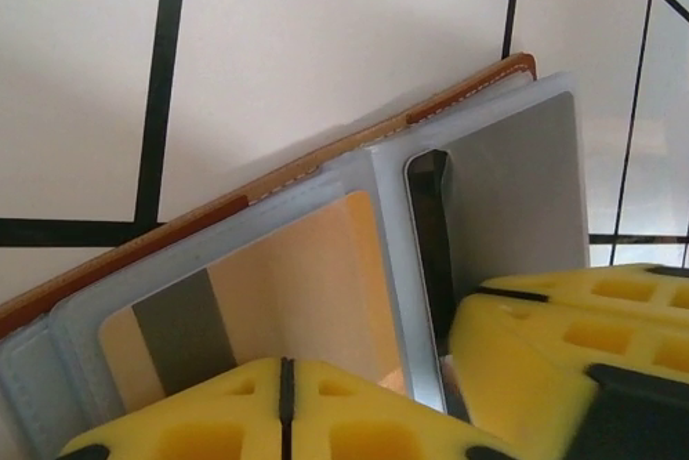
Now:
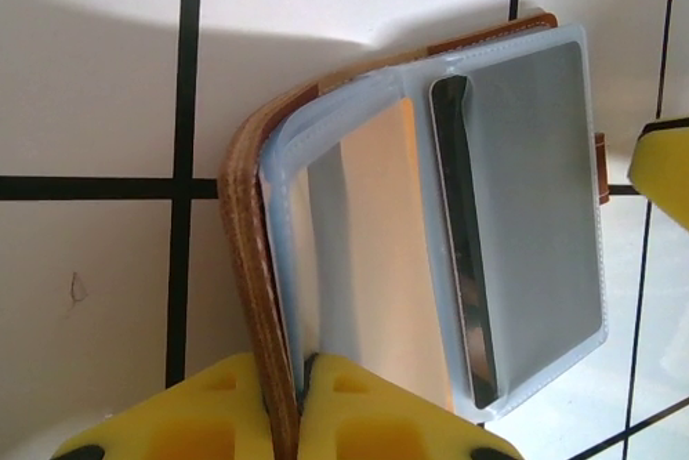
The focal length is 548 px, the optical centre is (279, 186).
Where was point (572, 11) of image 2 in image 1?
[558, 55]
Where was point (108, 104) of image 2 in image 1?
[64, 133]
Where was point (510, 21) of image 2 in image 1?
[501, 61]
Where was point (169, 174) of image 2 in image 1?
[132, 218]
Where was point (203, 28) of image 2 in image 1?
[184, 49]
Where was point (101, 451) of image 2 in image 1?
on the gripper
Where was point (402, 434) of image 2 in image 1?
on the gripper
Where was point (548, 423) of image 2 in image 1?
out of view
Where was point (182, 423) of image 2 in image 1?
on the gripper
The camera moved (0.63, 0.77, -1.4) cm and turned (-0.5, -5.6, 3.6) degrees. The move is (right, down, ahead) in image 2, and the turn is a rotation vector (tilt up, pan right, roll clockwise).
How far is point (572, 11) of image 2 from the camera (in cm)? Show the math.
Match in image 1: (558, 55)
Lens distortion: small
Without the rotation = (558, 55) rotated by (0.5, 5.6, -3.6) degrees = (620, 22)
Shift in x = 620 − 572 = 48 px
Pixels from centre = 620 − 279 = 341 px
Depth = (focal length × move right − pixels from centre × move ahead) / shift = (548 × 0.63 − 341 × (-1.4)) / 48 = (345.24 − (-477.4)) / 48 = 822.64 / 48 = 17.1 cm
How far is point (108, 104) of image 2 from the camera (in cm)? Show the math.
Match in image 1: (64, 133)
Lens distortion: small
Without the rotation = (64, 133) rotated by (0.5, 5.6, -3.6) degrees = (121, 142)
Shift in y = 142 − 104 = 38 px
Pixels from centre = 142 − 186 = -44 px
Depth = (focal length × move down − pixels from centre × move ahead) / shift = (548 × 0.77 − (-44) × (-1.4)) / 38 = (421.96 − 61.6) / 38 = 360.36 / 38 = 9.5 cm
